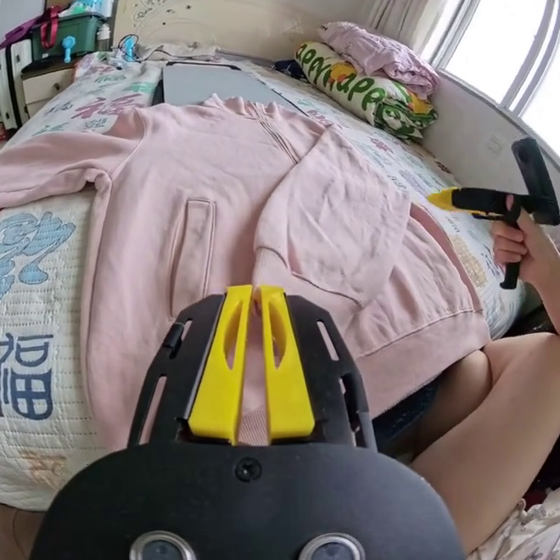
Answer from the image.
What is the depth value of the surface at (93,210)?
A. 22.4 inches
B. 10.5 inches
B
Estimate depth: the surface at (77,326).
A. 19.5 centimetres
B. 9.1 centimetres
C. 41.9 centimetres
A
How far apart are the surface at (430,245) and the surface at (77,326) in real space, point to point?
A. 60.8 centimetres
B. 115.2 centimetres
A
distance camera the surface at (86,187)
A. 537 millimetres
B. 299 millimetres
B
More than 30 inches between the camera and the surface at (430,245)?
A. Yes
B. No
B
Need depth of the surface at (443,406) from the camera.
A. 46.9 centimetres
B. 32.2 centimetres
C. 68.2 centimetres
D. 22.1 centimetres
B
